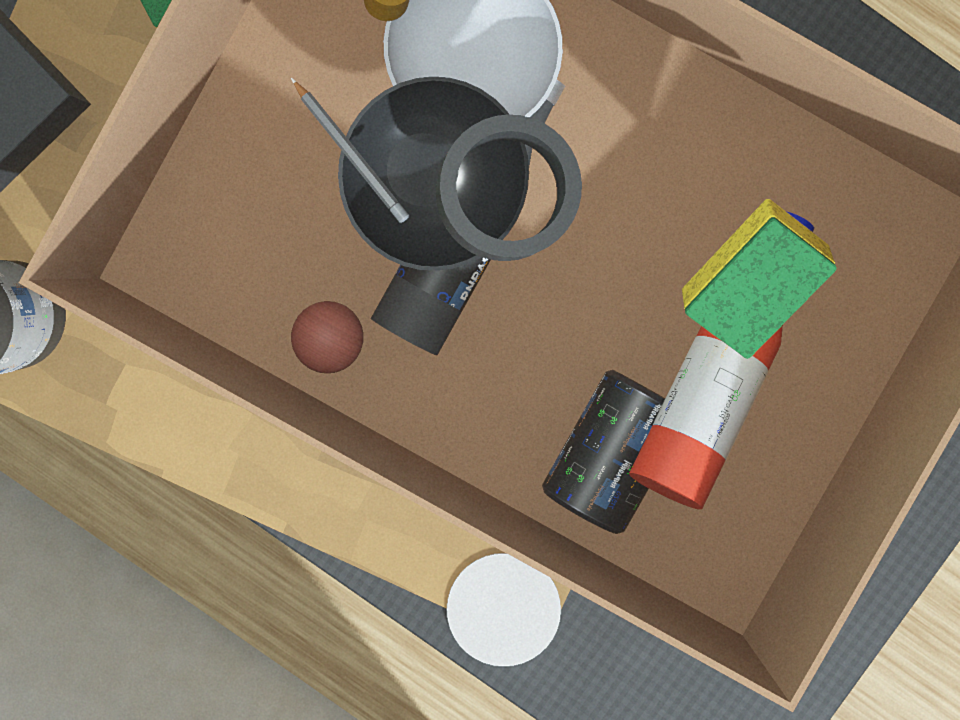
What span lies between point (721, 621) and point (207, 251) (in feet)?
1.668

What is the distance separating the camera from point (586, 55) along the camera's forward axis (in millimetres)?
1373

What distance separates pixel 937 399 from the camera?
1.229m

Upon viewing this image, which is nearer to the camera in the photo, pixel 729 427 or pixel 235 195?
pixel 729 427

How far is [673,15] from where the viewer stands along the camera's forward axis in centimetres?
129.5

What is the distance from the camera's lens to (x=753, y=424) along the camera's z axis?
4.554 feet

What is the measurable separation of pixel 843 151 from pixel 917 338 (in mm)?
159

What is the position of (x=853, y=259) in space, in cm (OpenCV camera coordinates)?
(29.8, -8.0, 138.1)

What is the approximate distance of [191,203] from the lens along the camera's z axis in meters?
1.379

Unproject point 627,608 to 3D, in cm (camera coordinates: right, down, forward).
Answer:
(10.2, 17.2, 119.6)

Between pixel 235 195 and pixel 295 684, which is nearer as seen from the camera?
pixel 235 195

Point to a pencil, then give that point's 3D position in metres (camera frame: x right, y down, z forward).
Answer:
[351,153], at (-0.090, -0.145, 1.218)

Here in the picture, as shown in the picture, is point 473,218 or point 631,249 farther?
point 631,249

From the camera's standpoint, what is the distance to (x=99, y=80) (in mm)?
1377

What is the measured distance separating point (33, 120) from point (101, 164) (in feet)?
0.483

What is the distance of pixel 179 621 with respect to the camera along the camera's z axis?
211.0 cm

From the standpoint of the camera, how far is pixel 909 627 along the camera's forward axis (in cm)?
221.2

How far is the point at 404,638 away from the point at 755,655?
0.954 m
